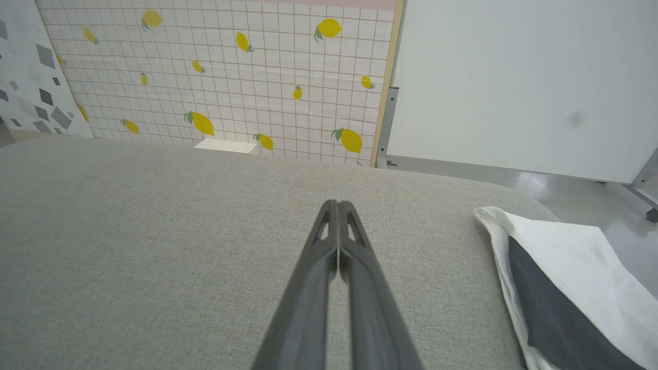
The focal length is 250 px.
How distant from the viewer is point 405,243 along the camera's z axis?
11.64 inches

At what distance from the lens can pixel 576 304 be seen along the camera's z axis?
0.215 m

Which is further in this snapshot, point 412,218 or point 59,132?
point 59,132

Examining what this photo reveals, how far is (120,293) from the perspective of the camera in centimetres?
22.4

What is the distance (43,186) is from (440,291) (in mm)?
553

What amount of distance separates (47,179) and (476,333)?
1.975 ft

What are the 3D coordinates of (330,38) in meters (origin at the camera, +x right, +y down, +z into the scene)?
(0.009, -0.455, 0.776)

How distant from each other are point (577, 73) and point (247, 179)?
118.3 centimetres

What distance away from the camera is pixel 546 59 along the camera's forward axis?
2.787 feet

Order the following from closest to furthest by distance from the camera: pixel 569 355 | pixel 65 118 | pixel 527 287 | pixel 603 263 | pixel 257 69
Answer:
pixel 569 355, pixel 527 287, pixel 603 263, pixel 257 69, pixel 65 118

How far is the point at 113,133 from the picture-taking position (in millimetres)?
1106

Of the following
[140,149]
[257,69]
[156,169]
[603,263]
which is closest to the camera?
[603,263]

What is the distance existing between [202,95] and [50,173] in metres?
0.642

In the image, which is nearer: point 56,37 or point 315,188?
point 315,188

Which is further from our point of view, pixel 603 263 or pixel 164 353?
pixel 603 263

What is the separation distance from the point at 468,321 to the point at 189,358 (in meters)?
0.233

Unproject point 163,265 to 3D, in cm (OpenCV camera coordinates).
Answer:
(-16.4, 8.1, 25.0)

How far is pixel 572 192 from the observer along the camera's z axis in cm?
110.8

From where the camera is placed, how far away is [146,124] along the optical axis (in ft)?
3.452

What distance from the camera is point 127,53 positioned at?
0.894 meters

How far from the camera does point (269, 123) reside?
3.162 feet

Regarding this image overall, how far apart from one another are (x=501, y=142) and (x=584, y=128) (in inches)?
11.91

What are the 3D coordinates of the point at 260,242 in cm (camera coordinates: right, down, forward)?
(-7.4, 6.4, 28.2)
